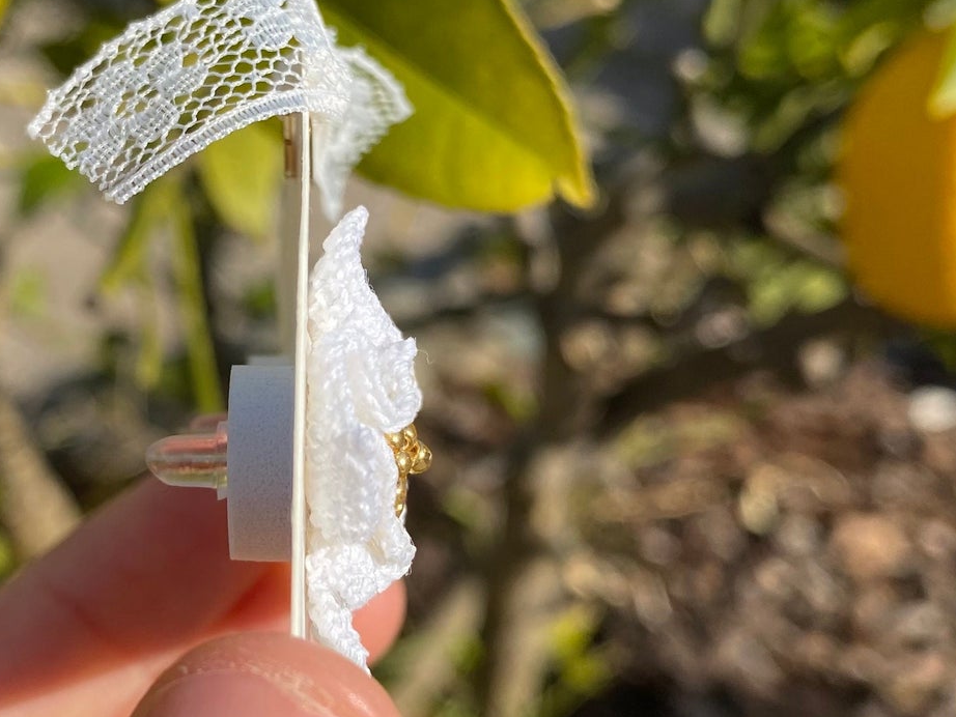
What's your best estimate of how long the knitted white lace fabric at (355, 439) is?
a: 0.04 meters
b: 0.08 meters
c: 0.03 meters
d: 0.06 meters
=> c
distance camera the white lace earring
a: 0.10 meters
b: 0.18 meters
c: 0.06 meters
d: 0.03 meters
=> a
Range to the knitted white lace fabric at (355, 439)?
a: 0.10 meters
b: 0.20 meters
=> a
